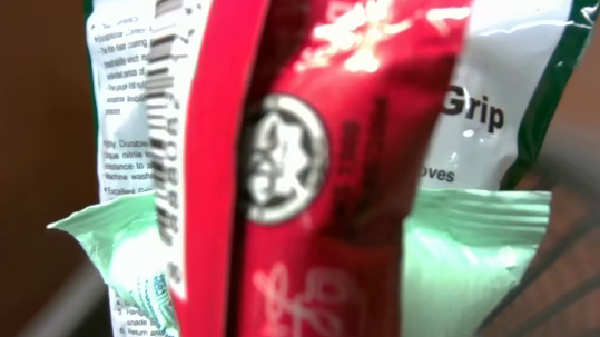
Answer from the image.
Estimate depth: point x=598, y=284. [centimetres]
22.0 cm
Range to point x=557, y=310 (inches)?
9.7 in
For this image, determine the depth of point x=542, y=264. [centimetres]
26.6 cm
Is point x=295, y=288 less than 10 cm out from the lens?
yes
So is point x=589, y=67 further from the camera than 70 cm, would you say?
no
